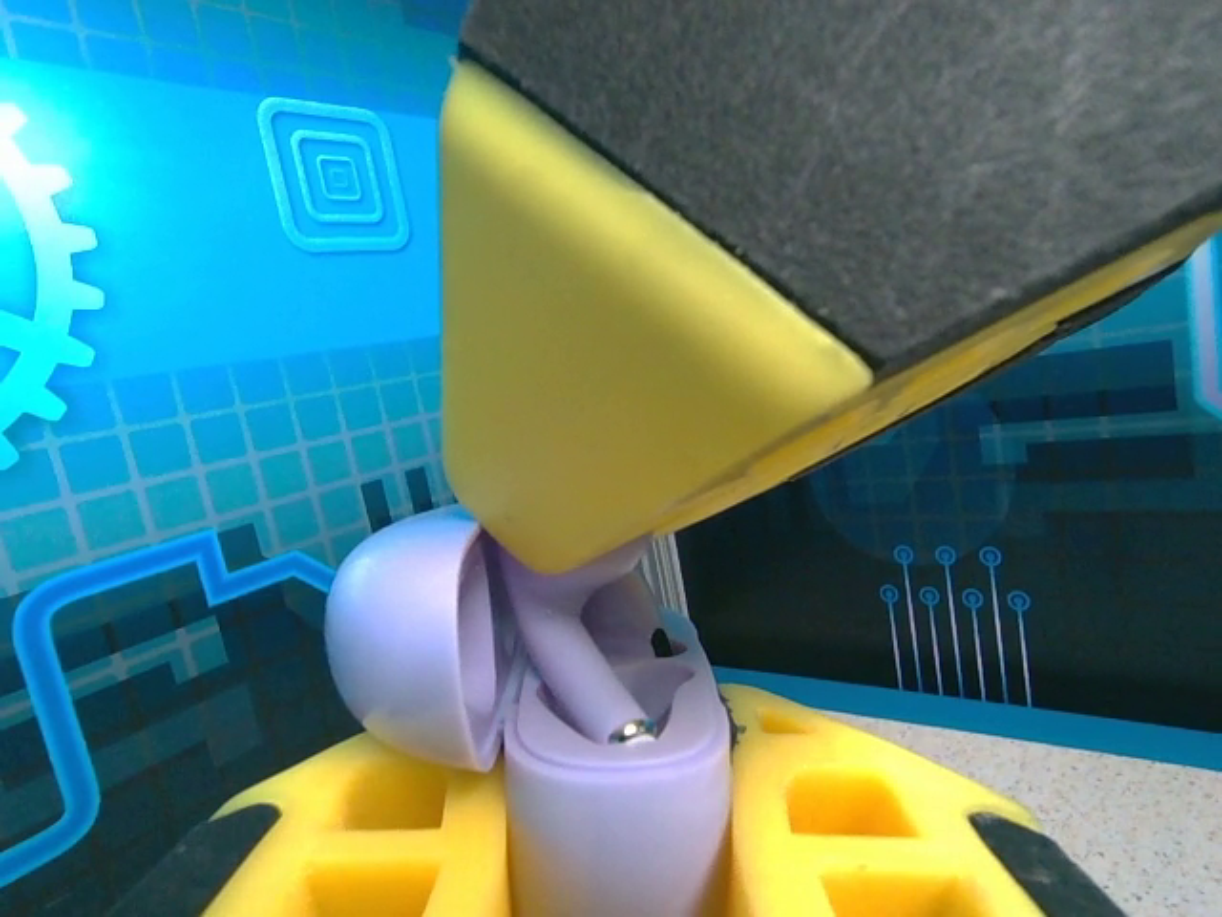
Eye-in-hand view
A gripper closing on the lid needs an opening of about 1.7 cm.
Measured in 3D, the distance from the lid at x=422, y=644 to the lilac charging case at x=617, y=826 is 2.0 cm.
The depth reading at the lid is 5.8 cm.
